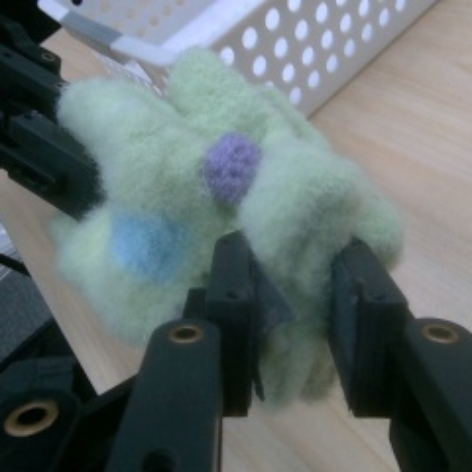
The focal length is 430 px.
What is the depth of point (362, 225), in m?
0.096
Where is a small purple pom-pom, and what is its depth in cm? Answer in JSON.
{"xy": [235, 154], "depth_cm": 9.7}
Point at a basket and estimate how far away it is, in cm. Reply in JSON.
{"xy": [297, 44], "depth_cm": 21.7}
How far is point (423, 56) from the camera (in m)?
0.250
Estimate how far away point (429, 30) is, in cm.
26.0
